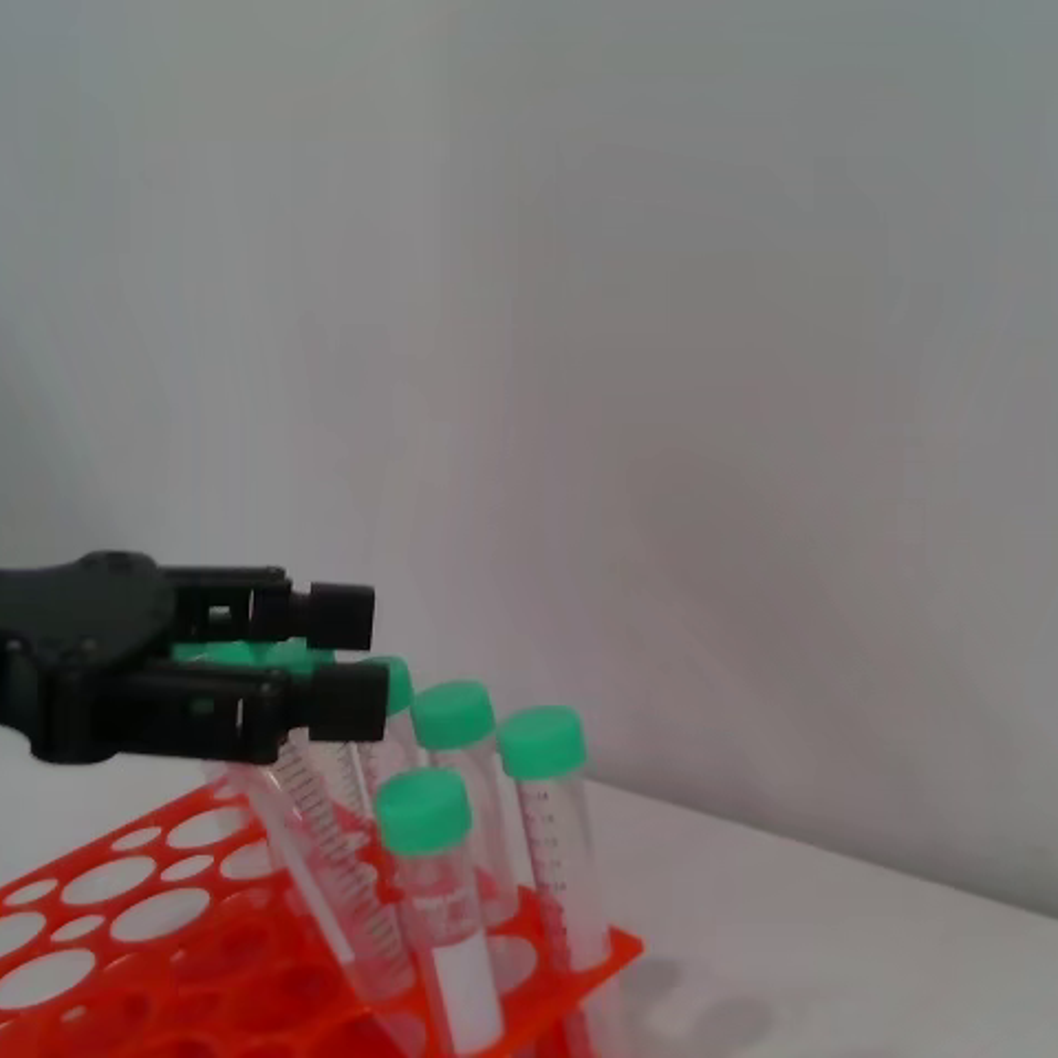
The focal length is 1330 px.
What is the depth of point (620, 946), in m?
0.391
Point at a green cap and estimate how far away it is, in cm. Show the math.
Position in the image: (422, 805)
Endpoints: (378, 821), (468, 802)
Size in the image = sqrt((468 - 378)**2 + (821 - 802)**2) = 92 px
True size ~ 2.2 cm
Distance = focal length * true size / size in the image = 1330 * 2.2 / 92 = 31.8 cm
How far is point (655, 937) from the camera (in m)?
0.477
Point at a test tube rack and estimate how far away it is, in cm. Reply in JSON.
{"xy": [109, 953], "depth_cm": 42.5}
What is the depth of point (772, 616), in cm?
49.1
